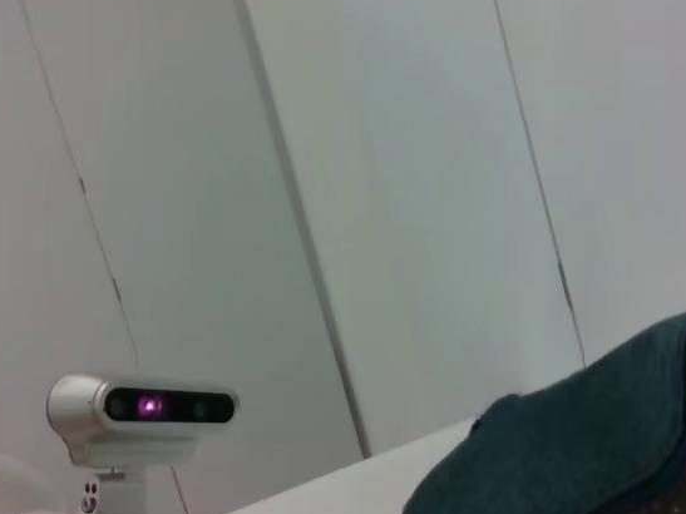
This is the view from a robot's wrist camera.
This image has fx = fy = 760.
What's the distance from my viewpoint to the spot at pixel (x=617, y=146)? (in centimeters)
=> Approximately 57.5 cm.
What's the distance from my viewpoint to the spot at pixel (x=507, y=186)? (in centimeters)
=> Approximately 72.4 cm.
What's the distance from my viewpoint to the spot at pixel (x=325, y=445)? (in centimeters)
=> Approximately 136.2 cm.
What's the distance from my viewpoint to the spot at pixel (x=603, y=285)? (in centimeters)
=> Approximately 64.0 cm.
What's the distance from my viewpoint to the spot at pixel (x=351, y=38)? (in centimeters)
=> Approximately 92.5 cm.
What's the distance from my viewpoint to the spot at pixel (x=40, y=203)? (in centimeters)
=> Approximately 126.8 cm.
